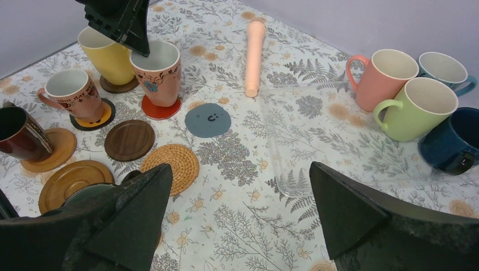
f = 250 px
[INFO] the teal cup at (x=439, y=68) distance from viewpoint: 450 mm
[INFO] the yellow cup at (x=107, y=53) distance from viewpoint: 443 mm
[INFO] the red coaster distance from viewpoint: 487 mm
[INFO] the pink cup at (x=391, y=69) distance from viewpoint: 471 mm
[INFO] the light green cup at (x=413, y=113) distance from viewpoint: 392 mm
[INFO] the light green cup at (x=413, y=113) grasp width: 82 mm
